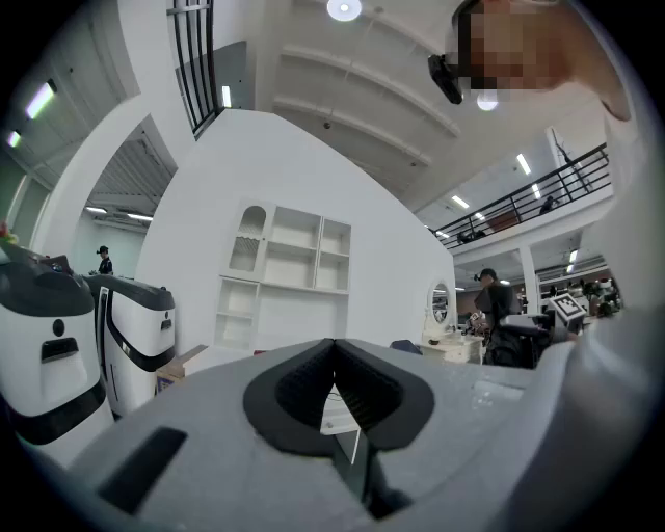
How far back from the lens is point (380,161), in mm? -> 4836 mm
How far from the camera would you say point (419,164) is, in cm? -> 497.4 cm
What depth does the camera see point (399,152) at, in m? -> 4.714 m
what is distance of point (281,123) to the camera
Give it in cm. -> 178.1 cm
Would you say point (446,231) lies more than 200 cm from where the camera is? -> Yes
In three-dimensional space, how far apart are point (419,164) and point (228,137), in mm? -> 6197 mm
